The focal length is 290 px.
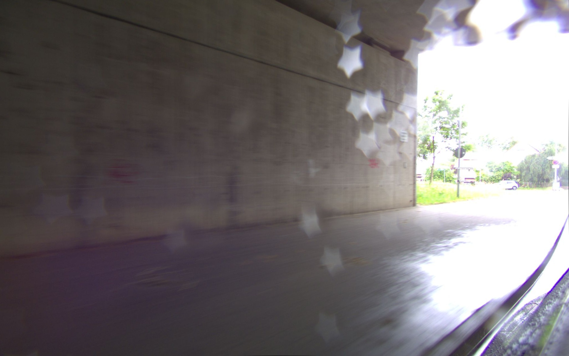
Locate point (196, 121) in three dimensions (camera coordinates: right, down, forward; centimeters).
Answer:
(-176, -106, 615)

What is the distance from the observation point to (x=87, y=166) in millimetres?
4948

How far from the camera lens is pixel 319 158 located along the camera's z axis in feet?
28.1

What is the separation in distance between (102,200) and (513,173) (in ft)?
201

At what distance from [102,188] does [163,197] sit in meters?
1.05

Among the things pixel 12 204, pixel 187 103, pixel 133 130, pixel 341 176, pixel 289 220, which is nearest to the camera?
pixel 12 204

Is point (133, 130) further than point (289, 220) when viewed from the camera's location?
No

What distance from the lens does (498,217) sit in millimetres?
9460

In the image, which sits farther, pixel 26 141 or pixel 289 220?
pixel 289 220

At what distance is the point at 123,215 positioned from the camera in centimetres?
530

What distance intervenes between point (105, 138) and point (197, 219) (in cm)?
227

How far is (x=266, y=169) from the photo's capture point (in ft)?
24.1

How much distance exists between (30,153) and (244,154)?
3.86m

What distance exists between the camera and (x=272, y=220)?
7.45m

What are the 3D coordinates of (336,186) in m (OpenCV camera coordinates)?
(1.73, 0.36, 9.10)

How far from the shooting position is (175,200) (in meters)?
5.90

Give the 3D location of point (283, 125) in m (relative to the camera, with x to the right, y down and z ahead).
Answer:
(0.06, -1.22, 7.66)

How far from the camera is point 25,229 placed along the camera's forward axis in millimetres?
4462

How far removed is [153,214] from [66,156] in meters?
1.70

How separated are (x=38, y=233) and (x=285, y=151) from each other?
17.1ft

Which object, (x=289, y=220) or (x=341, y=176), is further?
(x=341, y=176)

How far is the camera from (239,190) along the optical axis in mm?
6862

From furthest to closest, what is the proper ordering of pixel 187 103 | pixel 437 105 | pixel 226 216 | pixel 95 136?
1. pixel 437 105
2. pixel 226 216
3. pixel 187 103
4. pixel 95 136
